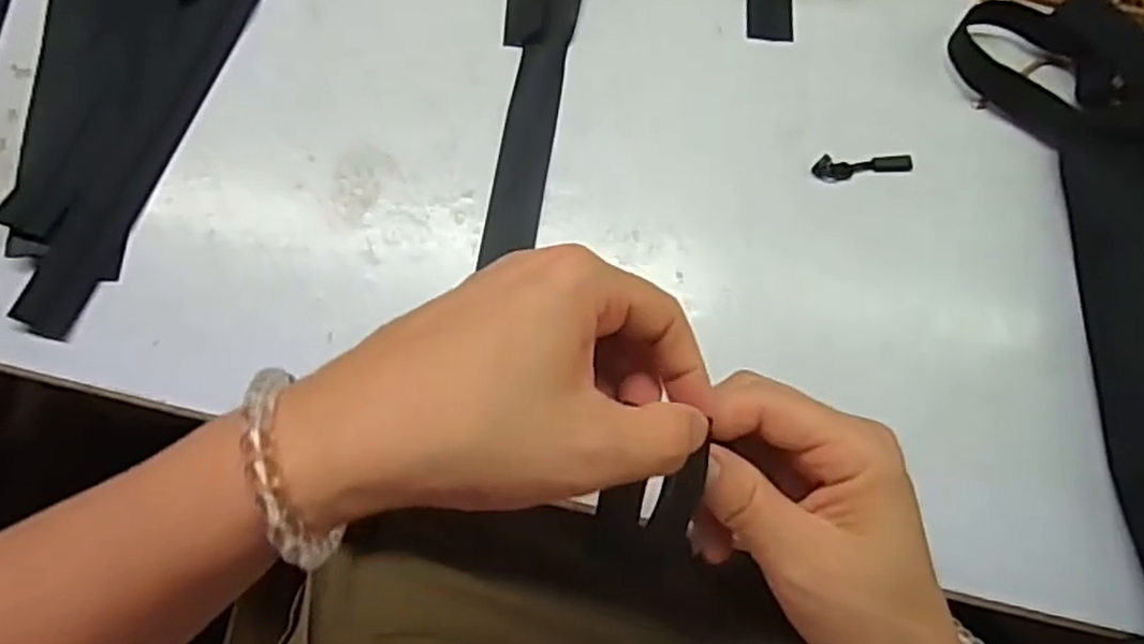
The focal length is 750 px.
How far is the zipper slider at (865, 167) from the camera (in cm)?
46.1
